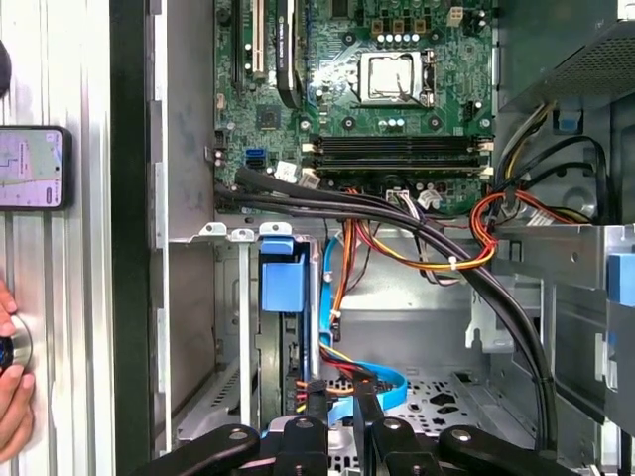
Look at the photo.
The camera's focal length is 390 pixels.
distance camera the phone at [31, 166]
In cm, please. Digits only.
36.5
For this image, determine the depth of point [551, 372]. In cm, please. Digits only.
22.7
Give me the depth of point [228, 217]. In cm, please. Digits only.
36.0
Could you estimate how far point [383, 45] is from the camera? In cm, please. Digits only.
34.1
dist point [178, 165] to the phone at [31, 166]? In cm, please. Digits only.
19.1
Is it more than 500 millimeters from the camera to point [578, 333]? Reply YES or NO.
NO
